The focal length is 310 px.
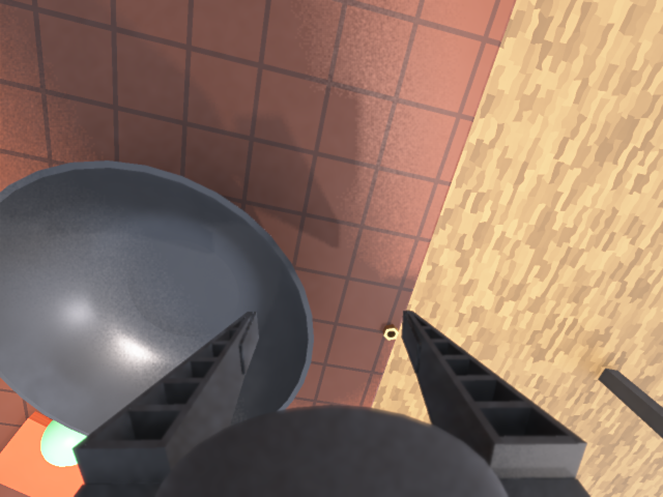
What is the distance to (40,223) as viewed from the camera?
163mm

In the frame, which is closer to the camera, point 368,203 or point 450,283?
point 368,203

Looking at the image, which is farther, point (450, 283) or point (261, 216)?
point (450, 283)

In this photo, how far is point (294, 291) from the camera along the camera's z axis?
172 millimetres

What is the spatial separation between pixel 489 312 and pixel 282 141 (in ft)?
3.445

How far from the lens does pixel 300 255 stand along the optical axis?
20.6 cm

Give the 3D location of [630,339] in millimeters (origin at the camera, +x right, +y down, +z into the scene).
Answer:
(1043, 316, 1077)

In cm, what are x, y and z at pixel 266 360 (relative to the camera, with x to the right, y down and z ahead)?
(-4.4, 7.6, 20.8)

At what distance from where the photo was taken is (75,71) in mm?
166

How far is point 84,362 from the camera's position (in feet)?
0.663

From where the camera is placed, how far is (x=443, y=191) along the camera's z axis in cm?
19.2

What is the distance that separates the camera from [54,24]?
0.519ft

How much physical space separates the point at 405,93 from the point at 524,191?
2.890 ft

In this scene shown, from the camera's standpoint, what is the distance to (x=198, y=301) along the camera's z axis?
0.699 ft

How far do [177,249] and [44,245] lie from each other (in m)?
0.067

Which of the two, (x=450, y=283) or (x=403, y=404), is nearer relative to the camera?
(x=450, y=283)

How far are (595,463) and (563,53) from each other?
5.214ft

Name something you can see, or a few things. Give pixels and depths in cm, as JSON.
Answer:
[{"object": "bowl", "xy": [137, 290], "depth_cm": 20.9}, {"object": "tile", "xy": [32, 467], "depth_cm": 26.6}, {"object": "nut", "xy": [392, 334], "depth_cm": 22.8}]
